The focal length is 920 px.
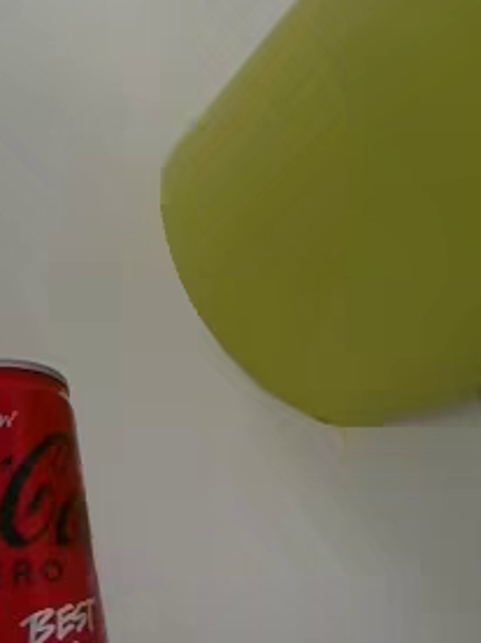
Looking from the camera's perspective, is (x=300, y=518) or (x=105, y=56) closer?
(x=300, y=518)

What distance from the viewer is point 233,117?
34.5 centimetres

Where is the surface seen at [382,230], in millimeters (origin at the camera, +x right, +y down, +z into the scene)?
(46, -30, 301)

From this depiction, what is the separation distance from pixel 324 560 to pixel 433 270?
11.6cm

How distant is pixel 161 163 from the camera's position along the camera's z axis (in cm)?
38.8

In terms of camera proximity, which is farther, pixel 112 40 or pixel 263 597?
pixel 112 40

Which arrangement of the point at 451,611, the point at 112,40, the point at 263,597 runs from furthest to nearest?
the point at 112,40
the point at 451,611
the point at 263,597

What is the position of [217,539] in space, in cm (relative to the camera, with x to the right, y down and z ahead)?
(-0.8, 7.4, 31.2)

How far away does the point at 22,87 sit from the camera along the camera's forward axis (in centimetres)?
35.3

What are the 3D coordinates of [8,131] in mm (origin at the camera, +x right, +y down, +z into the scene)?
(-88, -72, 336)

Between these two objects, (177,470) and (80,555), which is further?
(177,470)

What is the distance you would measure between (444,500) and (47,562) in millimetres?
242

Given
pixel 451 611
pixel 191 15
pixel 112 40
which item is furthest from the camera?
pixel 191 15

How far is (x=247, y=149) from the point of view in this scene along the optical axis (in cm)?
33.2

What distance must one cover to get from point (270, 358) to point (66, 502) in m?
0.148

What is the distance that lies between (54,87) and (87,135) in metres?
0.025

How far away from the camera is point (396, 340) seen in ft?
1.078

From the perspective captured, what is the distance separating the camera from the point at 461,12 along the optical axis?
260 millimetres

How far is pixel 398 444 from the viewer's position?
0.403m

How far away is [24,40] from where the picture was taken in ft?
1.203

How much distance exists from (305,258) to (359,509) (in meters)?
0.109

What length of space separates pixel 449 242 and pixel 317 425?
0.367 ft

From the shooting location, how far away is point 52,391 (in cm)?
23.0
